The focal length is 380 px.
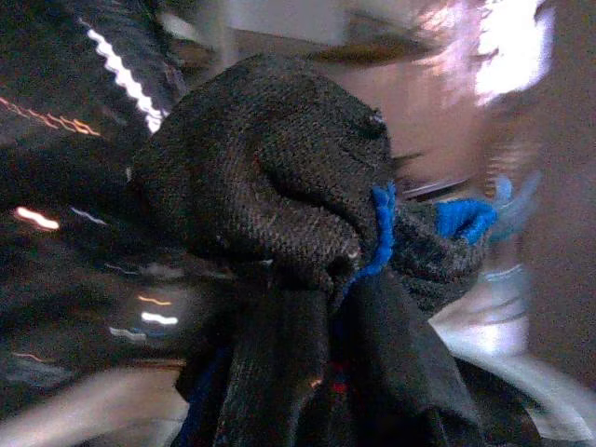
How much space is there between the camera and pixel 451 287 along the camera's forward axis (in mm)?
102

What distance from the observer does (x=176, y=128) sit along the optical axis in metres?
0.086

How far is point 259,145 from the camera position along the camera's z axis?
0.250 feet

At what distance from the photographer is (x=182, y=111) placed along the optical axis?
0.088 meters

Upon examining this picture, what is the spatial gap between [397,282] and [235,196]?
0.036 m

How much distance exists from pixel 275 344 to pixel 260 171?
0.033 meters

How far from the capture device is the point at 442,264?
0.098 metres

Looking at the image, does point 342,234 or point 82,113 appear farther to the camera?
point 82,113

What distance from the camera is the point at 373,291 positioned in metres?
0.071

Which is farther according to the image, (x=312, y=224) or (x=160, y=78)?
(x=160, y=78)

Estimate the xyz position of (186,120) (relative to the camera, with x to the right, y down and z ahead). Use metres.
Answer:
(-0.027, -0.023, 0.085)

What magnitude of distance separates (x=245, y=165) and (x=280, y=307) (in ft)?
0.094

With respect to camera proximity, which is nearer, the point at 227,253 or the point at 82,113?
the point at 227,253

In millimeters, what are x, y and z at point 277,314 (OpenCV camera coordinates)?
(-5, 16, 66)

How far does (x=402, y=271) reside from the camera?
0.097 m

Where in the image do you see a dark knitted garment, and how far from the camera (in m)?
(271,178), 0.075 m

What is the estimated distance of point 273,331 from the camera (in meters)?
0.064
